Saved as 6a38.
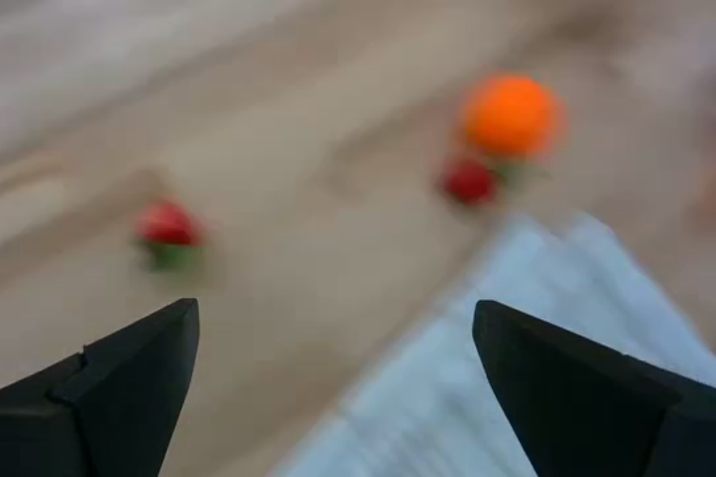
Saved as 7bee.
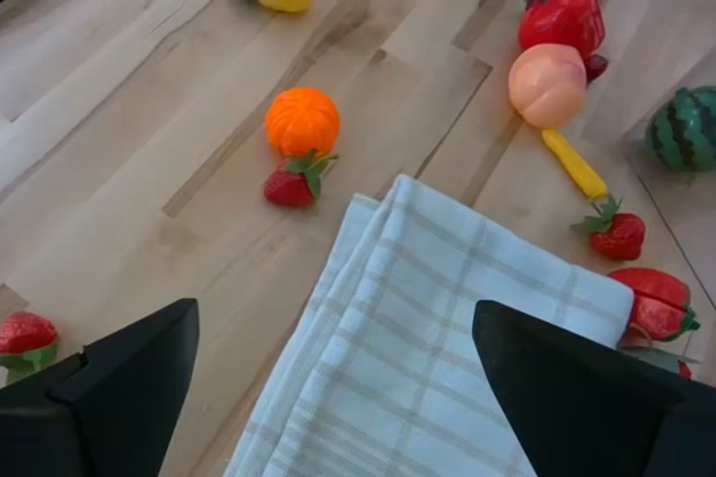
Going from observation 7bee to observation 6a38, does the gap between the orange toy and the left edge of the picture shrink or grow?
Grow.

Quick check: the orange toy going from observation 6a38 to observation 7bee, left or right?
Left.

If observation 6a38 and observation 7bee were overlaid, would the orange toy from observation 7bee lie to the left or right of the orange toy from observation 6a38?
Left.

